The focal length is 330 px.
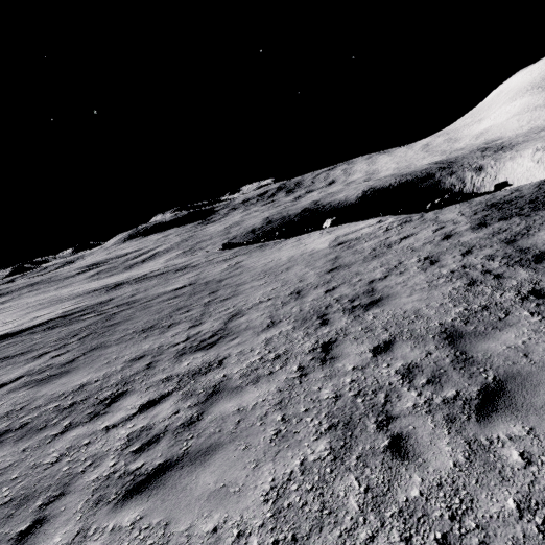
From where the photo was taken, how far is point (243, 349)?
288 inches

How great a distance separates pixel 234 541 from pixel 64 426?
4269 mm

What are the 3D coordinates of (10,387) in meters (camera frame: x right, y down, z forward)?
(-6.36, 2.80, 8.10)

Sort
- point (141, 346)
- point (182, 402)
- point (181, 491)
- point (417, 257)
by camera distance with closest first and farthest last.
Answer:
point (181, 491) → point (182, 402) → point (141, 346) → point (417, 257)

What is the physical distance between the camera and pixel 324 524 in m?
2.99

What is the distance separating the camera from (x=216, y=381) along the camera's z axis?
6107 millimetres

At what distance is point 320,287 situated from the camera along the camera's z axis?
10.4 metres

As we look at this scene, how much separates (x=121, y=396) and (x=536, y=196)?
16843 millimetres

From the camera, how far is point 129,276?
2735 centimetres

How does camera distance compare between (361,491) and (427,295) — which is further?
(427,295)

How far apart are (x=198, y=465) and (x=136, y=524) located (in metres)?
0.84

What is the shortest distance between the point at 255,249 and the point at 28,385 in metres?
16.9

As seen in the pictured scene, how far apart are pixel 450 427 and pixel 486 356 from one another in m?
1.72

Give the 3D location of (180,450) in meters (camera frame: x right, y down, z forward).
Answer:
(-1.22, 2.34, 4.44)

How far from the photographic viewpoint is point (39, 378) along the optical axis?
27.1ft

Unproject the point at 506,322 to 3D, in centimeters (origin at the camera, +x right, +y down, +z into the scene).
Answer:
(400, 85, 579)

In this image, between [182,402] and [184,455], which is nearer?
[184,455]

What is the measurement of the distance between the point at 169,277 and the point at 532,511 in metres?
20.5

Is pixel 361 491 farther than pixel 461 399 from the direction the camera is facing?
No

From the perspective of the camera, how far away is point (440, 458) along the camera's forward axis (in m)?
3.40

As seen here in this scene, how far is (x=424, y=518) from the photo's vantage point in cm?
285

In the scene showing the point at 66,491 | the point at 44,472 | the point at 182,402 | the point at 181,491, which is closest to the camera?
the point at 181,491

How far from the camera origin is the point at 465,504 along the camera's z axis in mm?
2891
